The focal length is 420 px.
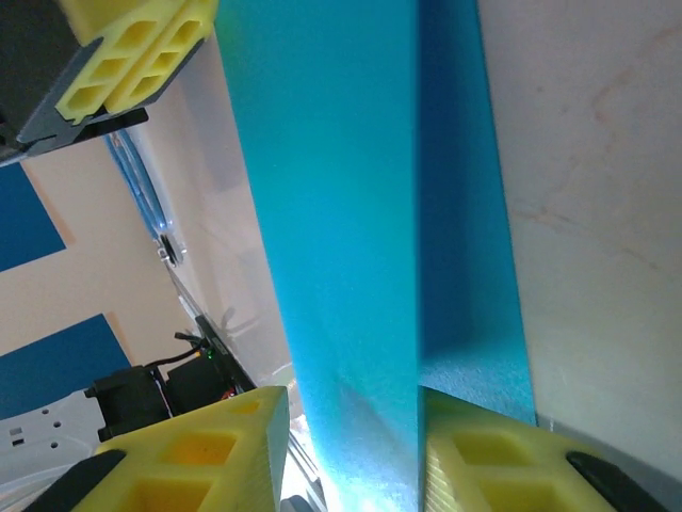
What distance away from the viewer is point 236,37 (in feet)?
0.353

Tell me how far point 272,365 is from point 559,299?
0.785 feet

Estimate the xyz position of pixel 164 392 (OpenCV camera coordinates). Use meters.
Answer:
(-0.191, 0.149, 0.456)

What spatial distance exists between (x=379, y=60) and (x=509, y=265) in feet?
0.128

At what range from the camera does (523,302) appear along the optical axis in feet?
0.224

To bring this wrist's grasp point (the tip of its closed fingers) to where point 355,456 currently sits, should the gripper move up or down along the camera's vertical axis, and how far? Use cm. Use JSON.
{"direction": "down", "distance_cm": 2.5}

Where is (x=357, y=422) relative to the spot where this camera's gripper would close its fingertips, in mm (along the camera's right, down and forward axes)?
(4, 12, 20)

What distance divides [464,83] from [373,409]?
0.076m

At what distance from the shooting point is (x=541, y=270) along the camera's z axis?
0.063 meters

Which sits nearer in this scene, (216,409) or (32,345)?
(216,409)

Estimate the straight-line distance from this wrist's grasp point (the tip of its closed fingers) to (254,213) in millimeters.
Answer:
103

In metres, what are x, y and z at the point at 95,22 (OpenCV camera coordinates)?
(-0.053, -0.051, 0.090)

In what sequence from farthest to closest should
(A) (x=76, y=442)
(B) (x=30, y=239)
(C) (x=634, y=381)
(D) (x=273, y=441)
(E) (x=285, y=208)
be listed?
(B) (x=30, y=239) → (A) (x=76, y=442) → (E) (x=285, y=208) → (D) (x=273, y=441) → (C) (x=634, y=381)

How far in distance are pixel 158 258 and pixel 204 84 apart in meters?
0.630

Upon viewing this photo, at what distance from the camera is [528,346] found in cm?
7.2

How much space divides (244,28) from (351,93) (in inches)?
1.78

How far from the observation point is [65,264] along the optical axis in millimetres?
647

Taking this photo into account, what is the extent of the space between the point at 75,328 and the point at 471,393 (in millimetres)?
757

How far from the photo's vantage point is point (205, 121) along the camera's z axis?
0.597 feet

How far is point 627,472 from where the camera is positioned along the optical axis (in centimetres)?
6.4

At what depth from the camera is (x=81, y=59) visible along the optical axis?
0.311 feet

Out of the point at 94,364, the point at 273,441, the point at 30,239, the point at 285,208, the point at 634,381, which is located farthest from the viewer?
the point at 94,364

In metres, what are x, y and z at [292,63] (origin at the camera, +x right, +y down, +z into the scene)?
(-0.010, -0.040, 0.087)

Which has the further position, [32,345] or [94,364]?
[94,364]

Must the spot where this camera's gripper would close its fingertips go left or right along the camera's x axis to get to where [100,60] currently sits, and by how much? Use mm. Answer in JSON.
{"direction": "left", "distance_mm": 59}

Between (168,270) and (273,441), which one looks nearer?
(273,441)

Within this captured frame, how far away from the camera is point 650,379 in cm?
5.5
